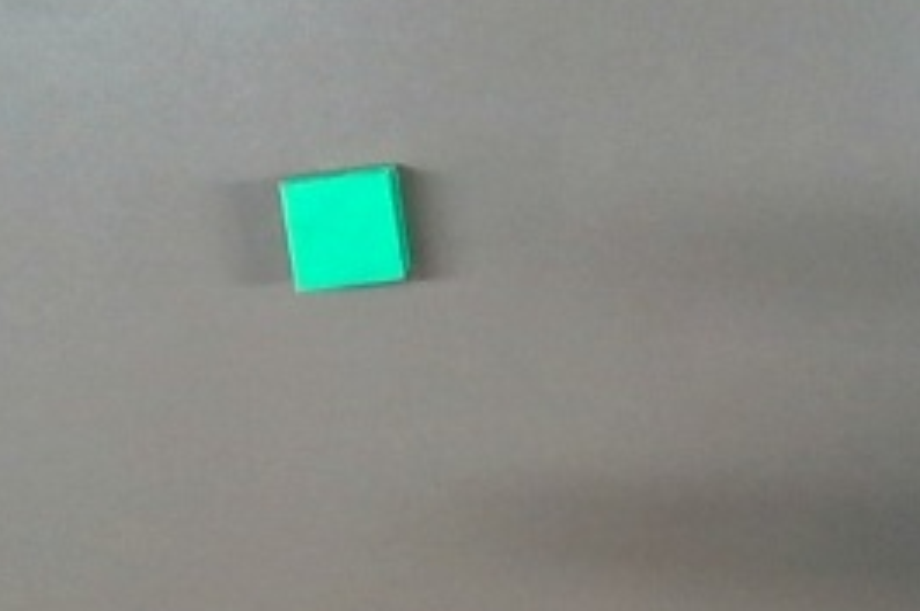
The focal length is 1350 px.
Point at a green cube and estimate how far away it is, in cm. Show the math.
Position in the image: (345, 213)
Edges: (338, 170), (352, 287)
Apparent size = sqrt((352 - 338)^2 + (287 - 170)^2) = 118 px
True size: about 3.6 cm
Depth = focal length * true size / apparent size = 1350 * 3.6 / 118 = 41.2 cm
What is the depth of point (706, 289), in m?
0.45
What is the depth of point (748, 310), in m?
0.45
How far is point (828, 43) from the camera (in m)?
0.42
